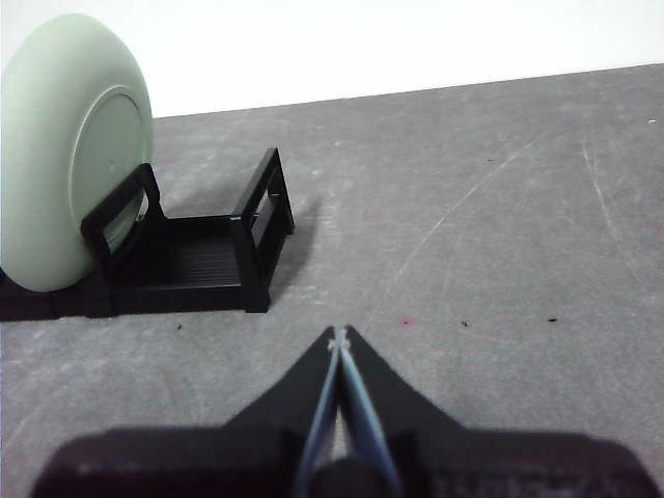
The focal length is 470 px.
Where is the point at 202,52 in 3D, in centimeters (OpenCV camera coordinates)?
(-21.8, -31.0, 74.7)

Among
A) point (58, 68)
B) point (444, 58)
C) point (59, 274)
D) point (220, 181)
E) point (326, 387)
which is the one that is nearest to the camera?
point (326, 387)

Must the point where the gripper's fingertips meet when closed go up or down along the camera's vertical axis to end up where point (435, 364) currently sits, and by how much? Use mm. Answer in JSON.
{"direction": "down", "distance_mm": 40}

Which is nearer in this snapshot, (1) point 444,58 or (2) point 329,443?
(2) point 329,443

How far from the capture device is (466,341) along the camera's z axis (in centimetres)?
28.8

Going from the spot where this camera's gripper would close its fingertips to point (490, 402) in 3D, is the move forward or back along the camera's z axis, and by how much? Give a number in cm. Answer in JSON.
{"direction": "forward", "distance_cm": 12.7}

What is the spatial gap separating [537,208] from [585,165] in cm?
9.7

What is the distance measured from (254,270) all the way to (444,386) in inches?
5.71

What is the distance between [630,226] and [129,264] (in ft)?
1.306

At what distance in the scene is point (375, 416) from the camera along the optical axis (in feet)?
0.271

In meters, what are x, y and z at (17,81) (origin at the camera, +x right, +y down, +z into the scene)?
(-0.175, -0.090, 0.253)

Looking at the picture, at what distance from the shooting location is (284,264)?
1.265ft

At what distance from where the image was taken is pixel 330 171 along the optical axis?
1.724 feet

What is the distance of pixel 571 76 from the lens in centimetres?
69.4

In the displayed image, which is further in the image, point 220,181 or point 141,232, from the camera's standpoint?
point 220,181

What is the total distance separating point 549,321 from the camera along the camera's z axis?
0.962ft

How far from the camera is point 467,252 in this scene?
14.28 inches

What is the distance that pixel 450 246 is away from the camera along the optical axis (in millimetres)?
372

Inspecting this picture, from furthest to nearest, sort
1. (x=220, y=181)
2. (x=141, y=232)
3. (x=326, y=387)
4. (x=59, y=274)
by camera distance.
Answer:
(x=220, y=181)
(x=141, y=232)
(x=59, y=274)
(x=326, y=387)

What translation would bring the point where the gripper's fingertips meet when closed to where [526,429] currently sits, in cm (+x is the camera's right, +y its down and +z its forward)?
(9.2, 6.1, 11.2)

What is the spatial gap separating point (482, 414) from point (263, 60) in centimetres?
66.1

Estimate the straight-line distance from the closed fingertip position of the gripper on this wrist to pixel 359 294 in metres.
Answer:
0.217

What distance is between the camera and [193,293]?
340mm

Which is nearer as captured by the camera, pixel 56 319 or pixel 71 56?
pixel 71 56

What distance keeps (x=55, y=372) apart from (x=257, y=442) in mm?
317

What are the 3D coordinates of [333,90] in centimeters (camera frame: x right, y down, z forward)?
(-1.1, -25.5, 76.1)

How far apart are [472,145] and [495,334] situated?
302 millimetres
